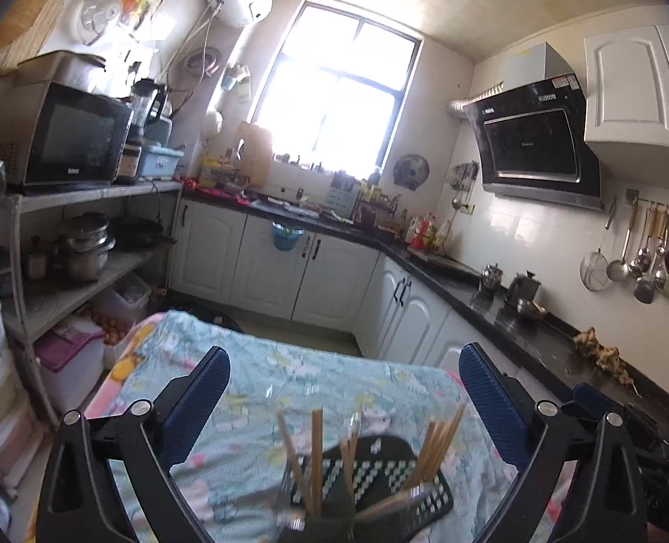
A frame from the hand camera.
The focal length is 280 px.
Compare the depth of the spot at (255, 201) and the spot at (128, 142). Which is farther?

the spot at (255, 201)

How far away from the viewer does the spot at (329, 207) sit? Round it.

2.1 meters

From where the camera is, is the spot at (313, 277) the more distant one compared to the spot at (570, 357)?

yes

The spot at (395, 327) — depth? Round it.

1.3 meters

